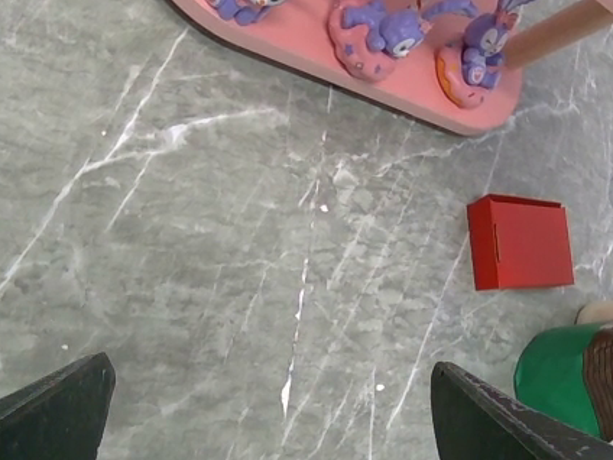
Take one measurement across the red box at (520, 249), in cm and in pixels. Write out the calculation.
Real span ≈ 8.4 cm
Edge pixels: (516, 197), (524, 287)
Span in pixels = √((524 − 516)² + (287 − 197)²) = 90 px
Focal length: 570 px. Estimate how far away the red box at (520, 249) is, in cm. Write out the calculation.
Depth = focal length × real span / span in pixels = 570 × 8.4 / 90 = 53.2 cm
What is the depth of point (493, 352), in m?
0.523
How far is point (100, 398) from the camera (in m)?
0.142
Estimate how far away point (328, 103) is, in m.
0.435
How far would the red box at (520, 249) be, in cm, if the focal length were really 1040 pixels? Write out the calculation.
Depth = focal length × real span / span in pixels = 1040 × 8.4 / 90 = 97.1 cm
